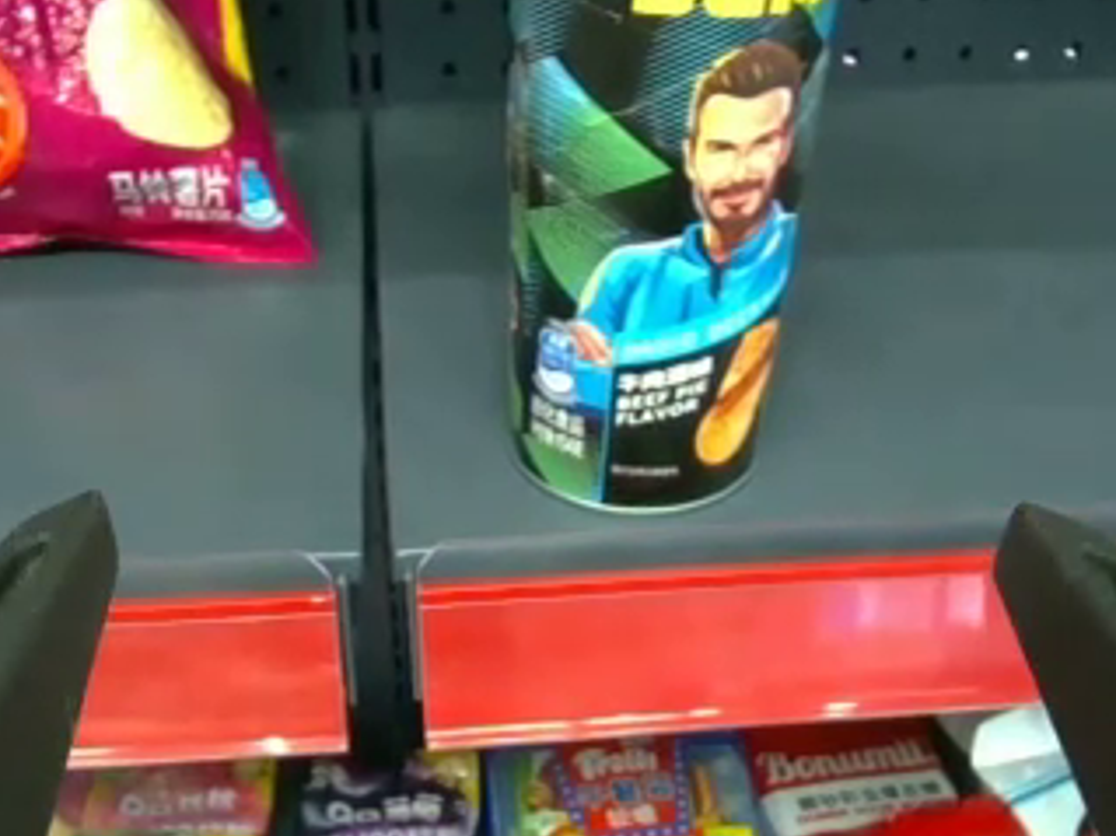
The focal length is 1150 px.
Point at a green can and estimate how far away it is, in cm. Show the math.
Pixel: (673, 225)
Edges: (512, 227), (799, 227)
Size in the image = 799 - 512 = 287 px
Real size ≈ 6.1 cm
Distance = focal length * real size / size in the image = 1150 * 6.1 / 287 = 24.4 cm
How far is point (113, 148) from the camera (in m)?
0.35
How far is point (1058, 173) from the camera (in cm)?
43.0
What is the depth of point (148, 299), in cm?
36.4
